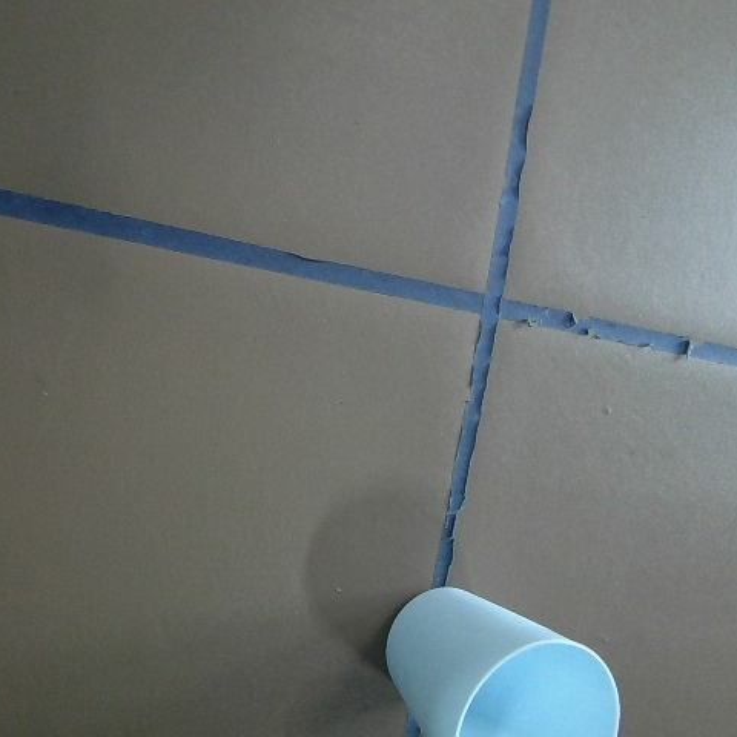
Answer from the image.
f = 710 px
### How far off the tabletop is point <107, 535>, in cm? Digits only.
0.0

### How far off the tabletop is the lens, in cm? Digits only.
30.1

